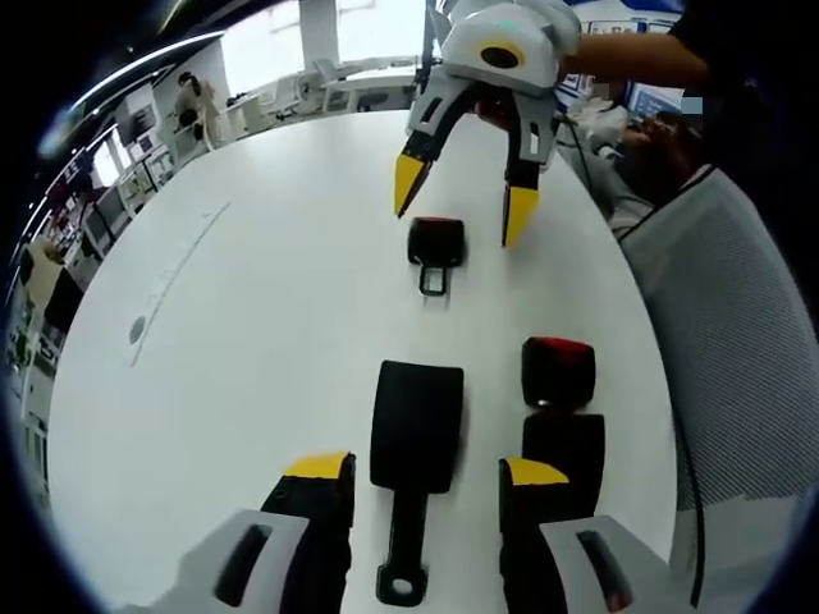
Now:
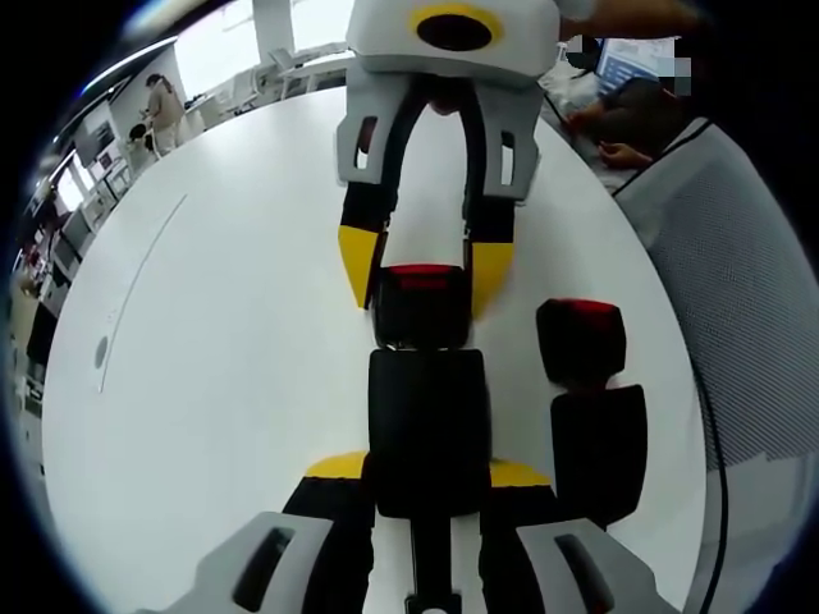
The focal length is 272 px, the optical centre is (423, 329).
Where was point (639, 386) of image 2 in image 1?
[601, 416]
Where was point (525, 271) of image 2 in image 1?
[521, 309]
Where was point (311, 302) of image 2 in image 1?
[340, 314]
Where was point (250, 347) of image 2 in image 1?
[284, 343]
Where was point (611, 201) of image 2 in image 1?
[617, 247]
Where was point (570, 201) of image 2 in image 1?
[576, 246]
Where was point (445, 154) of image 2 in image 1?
[470, 192]
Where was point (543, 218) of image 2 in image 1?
[547, 261]
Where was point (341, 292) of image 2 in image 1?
[365, 309]
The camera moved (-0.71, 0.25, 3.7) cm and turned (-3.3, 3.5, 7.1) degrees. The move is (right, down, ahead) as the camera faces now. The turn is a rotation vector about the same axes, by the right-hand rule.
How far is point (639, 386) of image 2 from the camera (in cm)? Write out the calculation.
Same point in image 1: (601, 416)
Lens distortion: too large to triangulate
Estimated depth ≈ 10.9 cm
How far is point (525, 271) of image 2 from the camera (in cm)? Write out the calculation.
Same point in image 1: (521, 309)
Lens distortion: small
Corrected for the turn = (521, 309) rotated by (3.3, -3.5, -7.1) degrees = (499, 283)
Shift in x = 499 - 525 = -26 px
Pixels from centre = 499 - 423 = 76 px
Depth = (focal length * move right - pixels from centre * move ahead) / shift = (272 * (-0.71) - 76 * 3.7) / (-26) = (-193.12 - 281.2) / (-26) = -474.32 / (-26) = 18.2 cm
